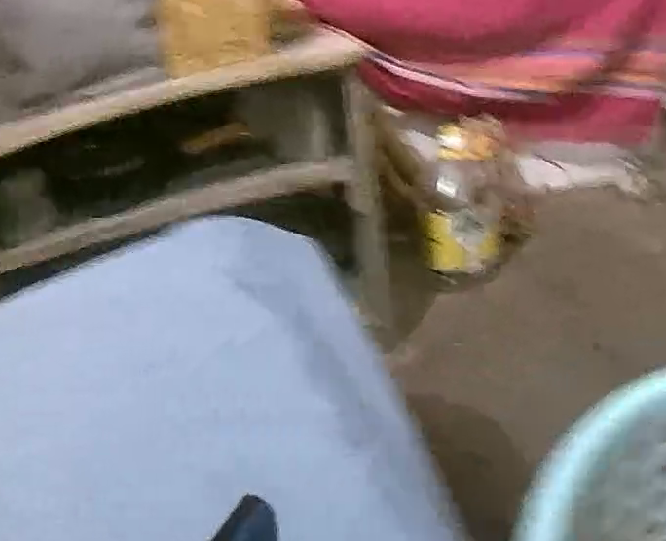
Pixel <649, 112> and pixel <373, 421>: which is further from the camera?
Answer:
Pixel <649, 112>.
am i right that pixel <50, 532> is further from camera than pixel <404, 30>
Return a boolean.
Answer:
false
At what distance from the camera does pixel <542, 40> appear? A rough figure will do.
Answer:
Roughly 129 cm from the viewpoint.
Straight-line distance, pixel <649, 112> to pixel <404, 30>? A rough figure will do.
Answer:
That's roughly 75 cm.
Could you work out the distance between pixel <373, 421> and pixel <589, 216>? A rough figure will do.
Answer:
Looks like 134 cm.
